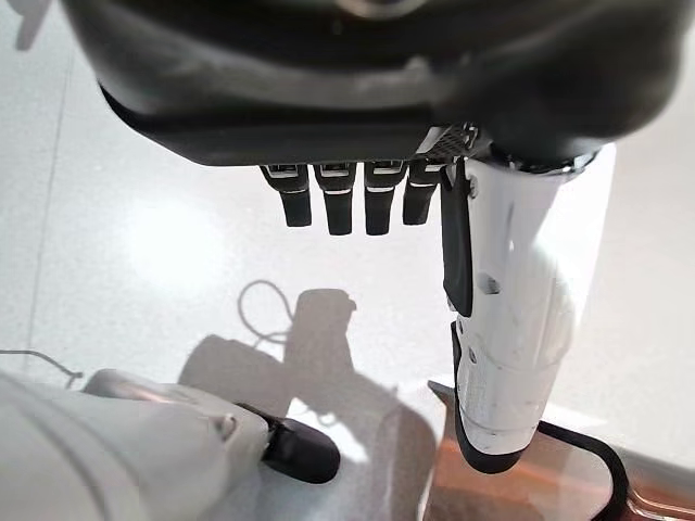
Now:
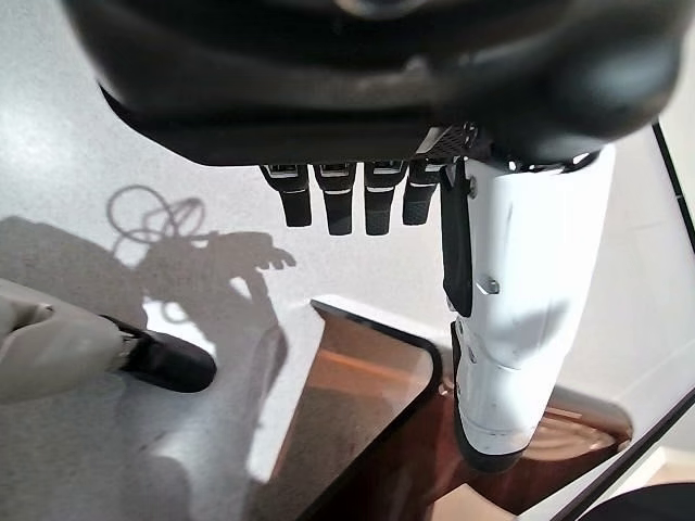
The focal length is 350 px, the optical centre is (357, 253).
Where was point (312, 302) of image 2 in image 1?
[429, 383]
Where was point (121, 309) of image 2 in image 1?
[255, 395]
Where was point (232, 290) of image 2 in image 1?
[350, 371]
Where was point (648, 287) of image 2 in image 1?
out of view
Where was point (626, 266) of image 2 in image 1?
out of view
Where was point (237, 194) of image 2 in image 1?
[349, 278]
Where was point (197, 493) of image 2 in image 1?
out of view
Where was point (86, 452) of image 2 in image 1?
out of view
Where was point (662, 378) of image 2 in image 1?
out of view
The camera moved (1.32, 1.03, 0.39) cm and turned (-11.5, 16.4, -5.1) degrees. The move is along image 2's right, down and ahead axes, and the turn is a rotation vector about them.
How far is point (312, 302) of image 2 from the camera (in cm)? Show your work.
Same point in image 1: (429, 383)
Lens distortion: small
Without the rotation = (429, 383) rotated by (11.5, -16.4, 5.1) degrees = (318, 307)
Parallax in x = 318 - 312 = 6 px, too small to triangulate
Depth ~ 58.4 cm
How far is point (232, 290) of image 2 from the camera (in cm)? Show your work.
Same point in image 1: (350, 371)
Lens distortion: small
Without the rotation = (350, 371) rotated by (11.5, -16.4, 5.1) degrees = (241, 295)
Parallax in x = 241 - 232 = 9 px, too small to triangulate
Depth ~ 54.5 cm
